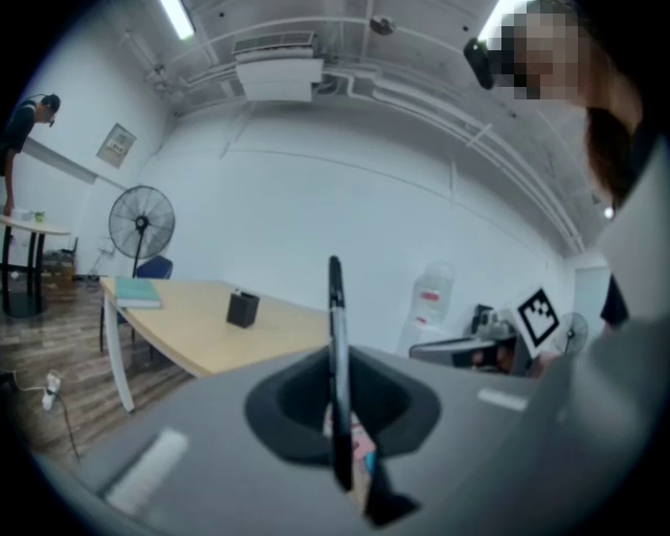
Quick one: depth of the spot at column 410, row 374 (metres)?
About 0.06 m.
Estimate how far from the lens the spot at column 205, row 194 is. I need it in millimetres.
Roughly 1296 mm from the viewpoint.
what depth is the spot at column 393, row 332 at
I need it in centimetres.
The spot at column 393, row 332 sits about 125 cm away.
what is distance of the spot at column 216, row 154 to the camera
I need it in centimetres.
Somewhere near 134 cm.
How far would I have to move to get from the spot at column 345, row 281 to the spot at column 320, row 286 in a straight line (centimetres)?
Estimated: 21 cm.
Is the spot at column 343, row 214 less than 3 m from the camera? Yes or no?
yes
